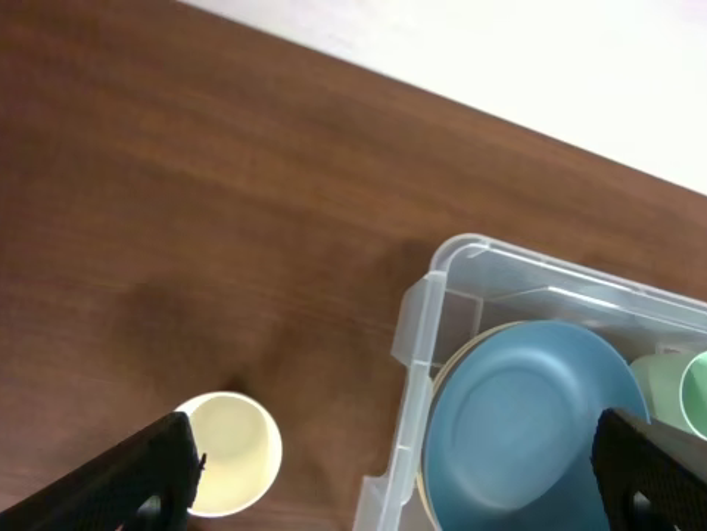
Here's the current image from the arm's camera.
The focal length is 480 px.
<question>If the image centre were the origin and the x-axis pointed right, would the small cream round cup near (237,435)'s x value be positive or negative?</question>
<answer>negative</answer>
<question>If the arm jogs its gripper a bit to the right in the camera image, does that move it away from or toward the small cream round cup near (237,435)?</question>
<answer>away from</answer>
